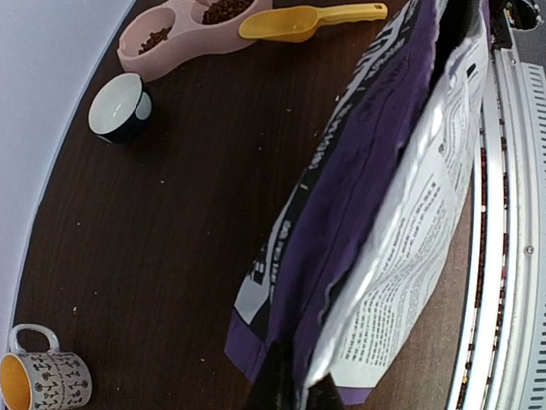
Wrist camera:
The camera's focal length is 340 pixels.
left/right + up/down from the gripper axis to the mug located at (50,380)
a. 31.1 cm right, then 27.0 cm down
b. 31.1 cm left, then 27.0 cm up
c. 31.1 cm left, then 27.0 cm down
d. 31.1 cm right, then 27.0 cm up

c

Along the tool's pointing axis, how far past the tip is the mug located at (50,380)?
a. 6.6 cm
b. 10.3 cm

b

